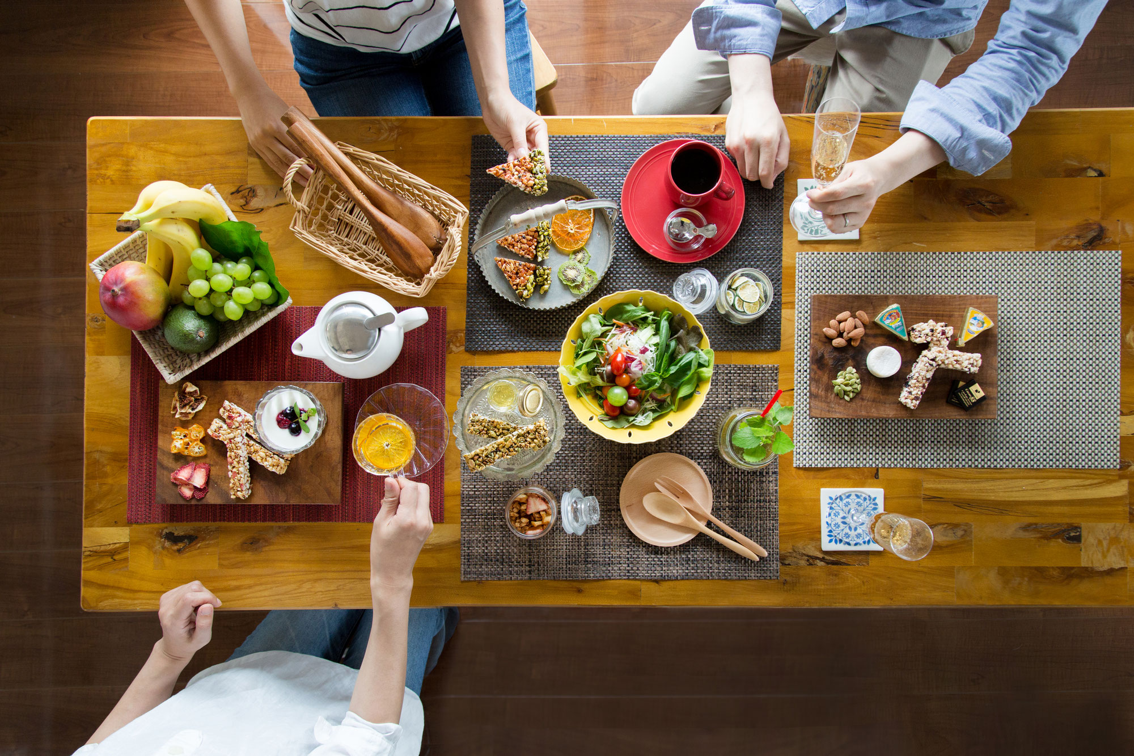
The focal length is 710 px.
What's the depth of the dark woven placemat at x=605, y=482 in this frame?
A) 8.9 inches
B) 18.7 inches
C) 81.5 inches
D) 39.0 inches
D

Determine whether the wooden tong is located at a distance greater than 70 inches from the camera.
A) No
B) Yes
A

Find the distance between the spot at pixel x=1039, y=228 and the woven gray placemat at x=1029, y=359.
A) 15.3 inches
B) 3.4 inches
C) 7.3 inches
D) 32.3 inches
C

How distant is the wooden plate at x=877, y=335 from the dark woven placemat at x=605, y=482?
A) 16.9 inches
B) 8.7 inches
A

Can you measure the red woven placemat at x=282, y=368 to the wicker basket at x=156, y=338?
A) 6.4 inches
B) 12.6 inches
A

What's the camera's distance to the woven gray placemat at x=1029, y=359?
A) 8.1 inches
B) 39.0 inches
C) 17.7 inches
B

